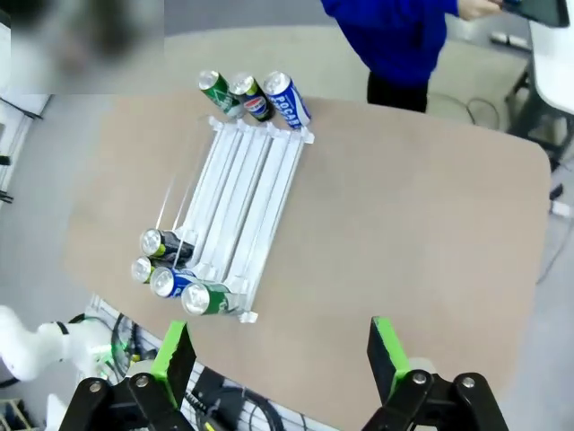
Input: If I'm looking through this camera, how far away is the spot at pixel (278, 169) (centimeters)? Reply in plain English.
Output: The spot at pixel (278, 169) is at a depth of 63.7 cm.
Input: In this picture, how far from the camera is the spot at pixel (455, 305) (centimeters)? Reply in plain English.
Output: In camera coordinates, the spot at pixel (455, 305) has a depth of 48.1 cm.
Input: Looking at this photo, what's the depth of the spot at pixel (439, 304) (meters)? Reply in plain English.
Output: In this image, the depth of the spot at pixel (439, 304) is roughly 0.491 m.
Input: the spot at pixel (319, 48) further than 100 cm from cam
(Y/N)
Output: Y
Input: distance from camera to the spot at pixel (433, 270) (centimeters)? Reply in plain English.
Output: The spot at pixel (433, 270) has a depth from the camera of 50.7 cm.
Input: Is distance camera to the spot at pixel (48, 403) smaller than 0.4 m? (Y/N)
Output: N
